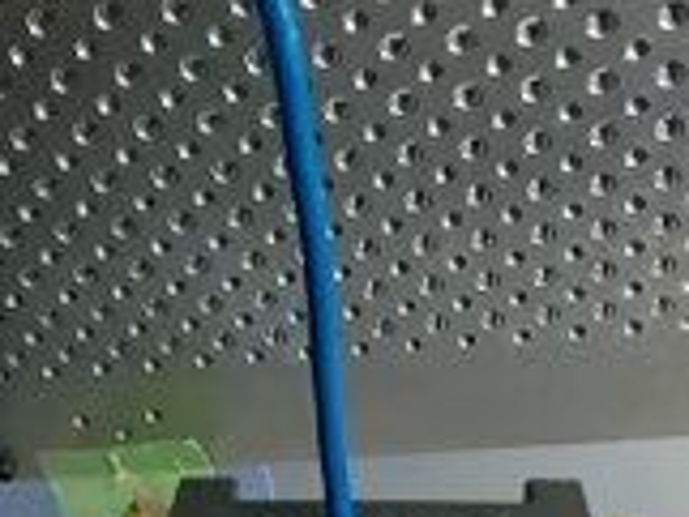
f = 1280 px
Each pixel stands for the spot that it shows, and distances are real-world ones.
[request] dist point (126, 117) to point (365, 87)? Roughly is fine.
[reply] 0.08 m.
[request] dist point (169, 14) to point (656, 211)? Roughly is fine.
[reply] 0.17 m.
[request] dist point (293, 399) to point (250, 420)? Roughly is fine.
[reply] 0.02 m.
